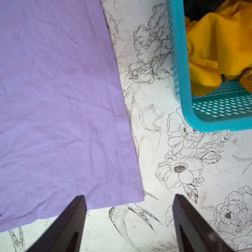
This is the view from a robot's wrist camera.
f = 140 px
### how far is the mustard-yellow t-shirt near [247, 43] off the gripper centerline, left or right? (in millimeters) Number only. Count right as positive.
143

### Tell me the distance from the viewpoint to the mustard-yellow t-shirt near [247, 43]. (in millimeters) Number only.
172

### To point directly at the mustard-yellow t-shirt near [247, 43], which way does the arm need to shift in the wrist camera view, upward or downward?
up

